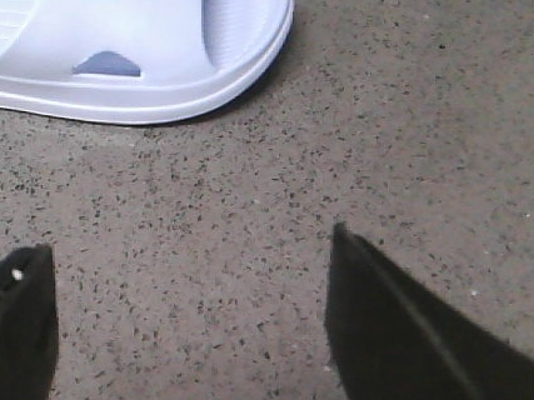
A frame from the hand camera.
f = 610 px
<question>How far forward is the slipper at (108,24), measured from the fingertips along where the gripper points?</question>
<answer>Something like 17.9 cm.</answer>
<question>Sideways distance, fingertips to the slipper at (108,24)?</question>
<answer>Estimate: 3.6 cm to the left.</answer>
